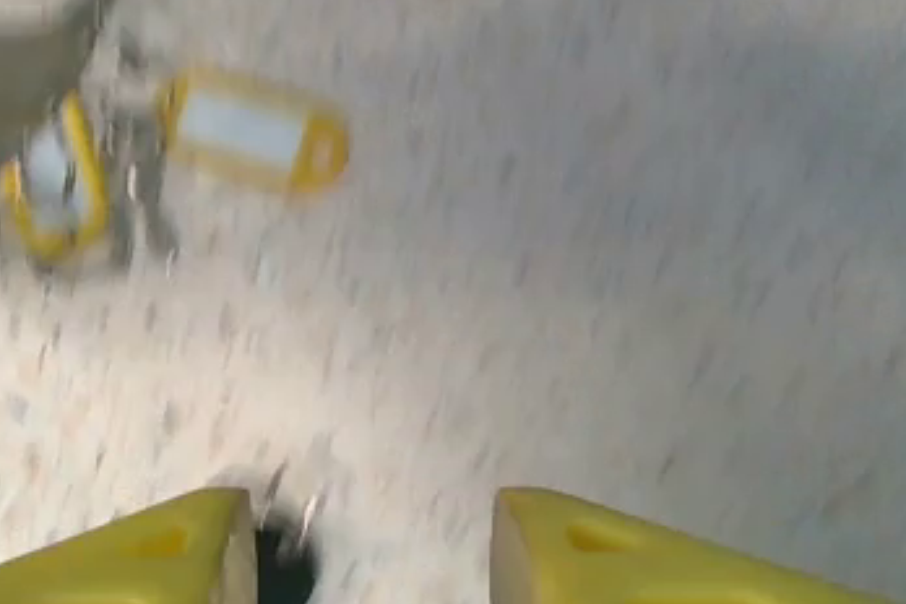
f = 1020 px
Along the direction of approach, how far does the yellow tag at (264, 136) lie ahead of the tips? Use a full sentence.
In the gripper's forward direction, the gap from the tips to the yellow tag at (264, 136) measures 6.2 in.
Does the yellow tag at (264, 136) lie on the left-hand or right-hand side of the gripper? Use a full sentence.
Aligning the TCP with the yellow tag at (264, 136) requires a shift to the left.
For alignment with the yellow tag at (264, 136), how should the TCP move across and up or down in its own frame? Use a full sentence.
Aligning the claw with the yellow tag at (264, 136) in gripper coordinates takes 1.0 in to the left and 1.3 in down.
